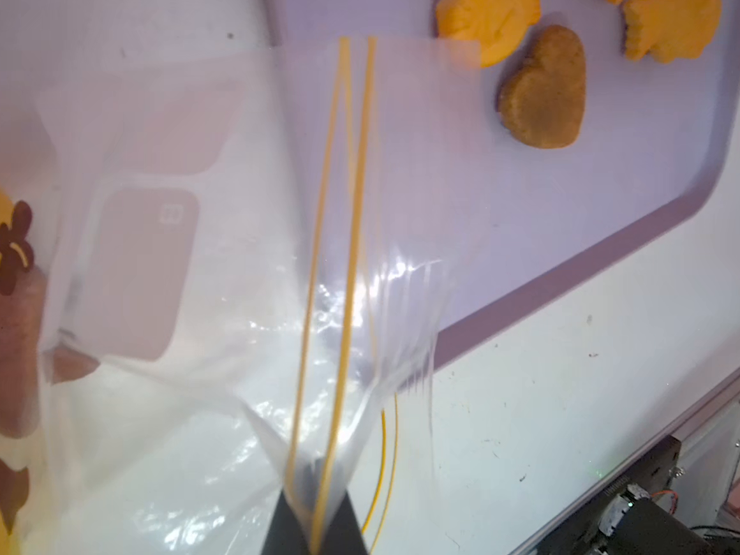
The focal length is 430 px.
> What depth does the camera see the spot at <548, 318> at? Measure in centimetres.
29.7
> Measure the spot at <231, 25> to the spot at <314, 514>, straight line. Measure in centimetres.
12.8
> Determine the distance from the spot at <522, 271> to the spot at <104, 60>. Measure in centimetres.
22.8
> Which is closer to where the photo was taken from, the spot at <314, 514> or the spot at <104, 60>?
spot at <314, 514>
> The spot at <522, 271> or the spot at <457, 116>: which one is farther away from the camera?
spot at <522, 271>
